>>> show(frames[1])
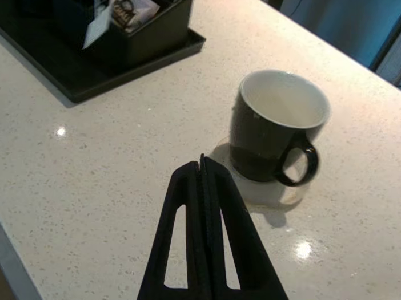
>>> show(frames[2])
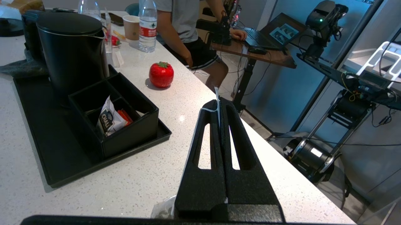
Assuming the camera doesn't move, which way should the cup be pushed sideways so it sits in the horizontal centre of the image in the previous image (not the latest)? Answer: left
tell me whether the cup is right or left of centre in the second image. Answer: left
